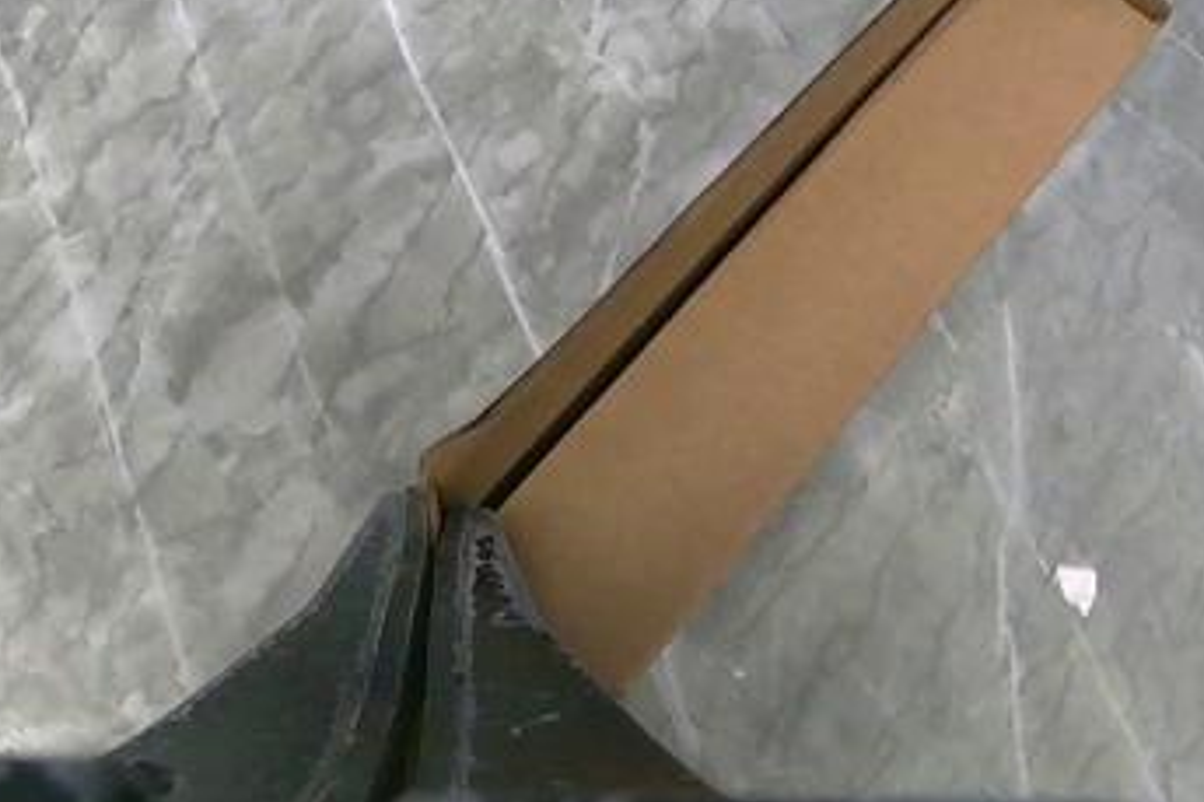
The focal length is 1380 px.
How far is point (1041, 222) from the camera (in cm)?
27.9
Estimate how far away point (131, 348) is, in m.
0.242
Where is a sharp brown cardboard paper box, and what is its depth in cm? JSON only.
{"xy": [656, 436], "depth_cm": 15.8}
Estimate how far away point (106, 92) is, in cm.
25.7
